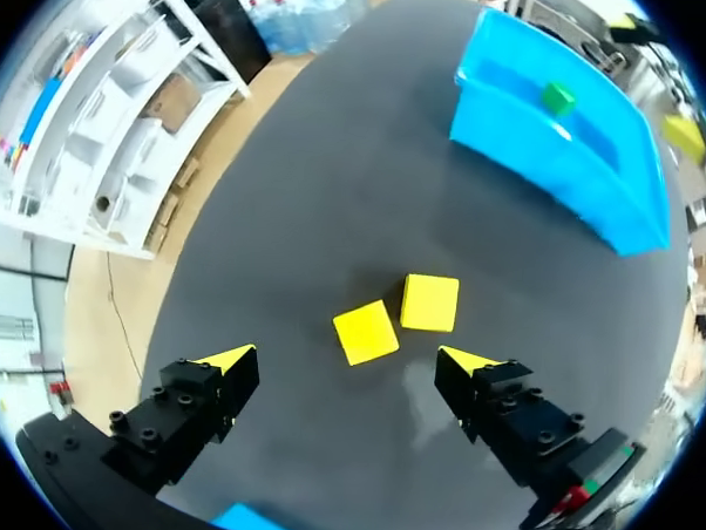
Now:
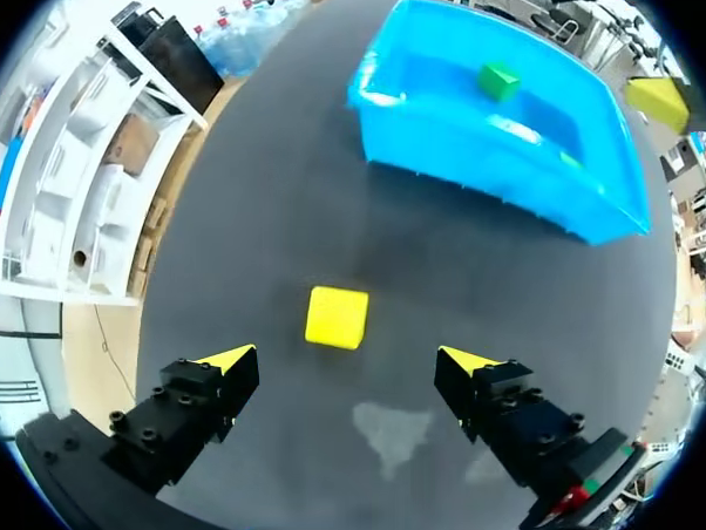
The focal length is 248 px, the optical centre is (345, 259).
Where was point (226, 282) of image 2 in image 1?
[292, 224]
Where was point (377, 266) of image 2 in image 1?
[448, 232]
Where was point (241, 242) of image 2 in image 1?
[314, 188]
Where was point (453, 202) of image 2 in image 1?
[515, 190]
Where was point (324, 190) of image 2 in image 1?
[405, 156]
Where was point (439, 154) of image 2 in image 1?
[514, 144]
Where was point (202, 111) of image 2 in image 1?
[248, 81]
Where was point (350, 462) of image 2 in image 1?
[385, 431]
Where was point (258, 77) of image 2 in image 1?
[339, 48]
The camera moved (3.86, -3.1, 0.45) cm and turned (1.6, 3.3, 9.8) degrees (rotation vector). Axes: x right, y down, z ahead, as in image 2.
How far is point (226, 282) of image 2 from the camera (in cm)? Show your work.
Same point in image 1: (292, 224)
Lens distortion: too large to triangulate
Depth by eye: about 17.8 cm
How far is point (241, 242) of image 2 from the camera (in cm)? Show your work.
Same point in image 1: (314, 188)
Lens distortion: too large to triangulate
Depth by eye: about 18.2 cm
